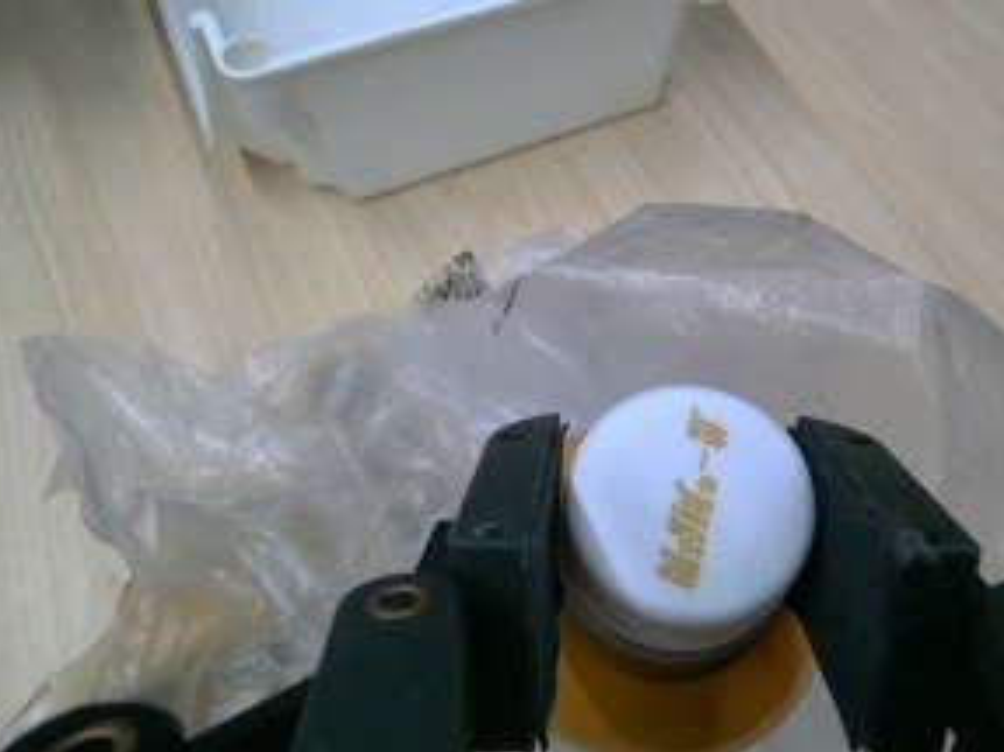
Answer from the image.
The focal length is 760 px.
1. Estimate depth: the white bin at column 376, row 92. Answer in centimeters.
It's 26.6cm away.
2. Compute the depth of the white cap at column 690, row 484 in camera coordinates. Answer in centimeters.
Estimated at 8.6cm.
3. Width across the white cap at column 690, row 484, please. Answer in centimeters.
Just about 2.8cm.
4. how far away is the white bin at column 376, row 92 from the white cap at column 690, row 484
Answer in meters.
Approximately 0.235m.
